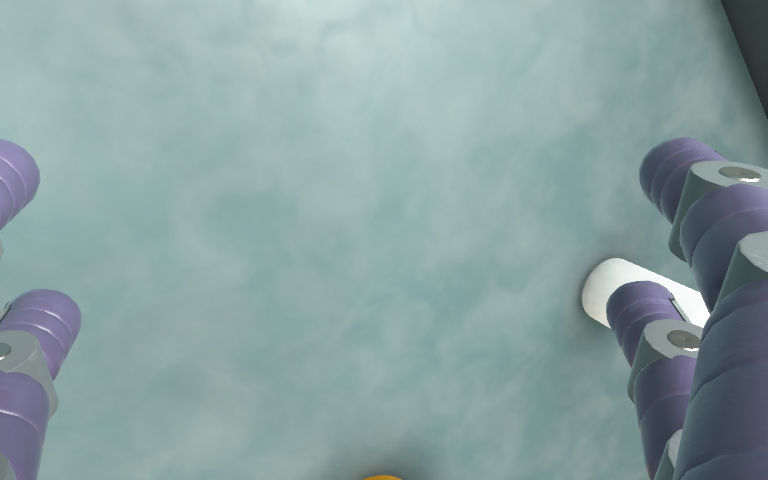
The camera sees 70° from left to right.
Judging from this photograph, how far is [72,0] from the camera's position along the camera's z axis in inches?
10.52

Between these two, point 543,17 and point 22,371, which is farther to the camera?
point 543,17

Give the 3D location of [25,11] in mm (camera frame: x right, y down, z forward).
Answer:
(-171, -109, 262)

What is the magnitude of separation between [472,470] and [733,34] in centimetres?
41.9

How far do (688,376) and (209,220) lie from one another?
0.268 metres

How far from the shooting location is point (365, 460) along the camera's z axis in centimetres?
42.6

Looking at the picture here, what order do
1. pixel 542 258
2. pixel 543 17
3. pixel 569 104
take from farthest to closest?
pixel 542 258
pixel 569 104
pixel 543 17

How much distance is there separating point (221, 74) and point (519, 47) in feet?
0.644

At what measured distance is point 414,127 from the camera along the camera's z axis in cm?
35.7

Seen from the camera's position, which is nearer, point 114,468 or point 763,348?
point 763,348

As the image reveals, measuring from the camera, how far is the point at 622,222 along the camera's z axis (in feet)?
1.491

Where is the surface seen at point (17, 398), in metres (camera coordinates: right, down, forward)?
(-0.080, 0.034, 0.119)

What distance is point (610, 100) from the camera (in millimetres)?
412

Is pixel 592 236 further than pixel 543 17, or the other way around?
pixel 592 236

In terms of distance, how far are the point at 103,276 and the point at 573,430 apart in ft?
1.384

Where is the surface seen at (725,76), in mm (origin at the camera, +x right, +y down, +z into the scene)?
(280, -134, 449)

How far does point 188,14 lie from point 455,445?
374 millimetres

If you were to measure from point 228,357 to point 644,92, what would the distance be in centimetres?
36.2

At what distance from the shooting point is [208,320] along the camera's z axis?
0.343 m

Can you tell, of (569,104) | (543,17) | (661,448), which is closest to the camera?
(661,448)

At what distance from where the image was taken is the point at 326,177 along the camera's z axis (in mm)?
344

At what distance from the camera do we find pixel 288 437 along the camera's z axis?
39.2 centimetres

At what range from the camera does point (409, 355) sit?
16.20 inches
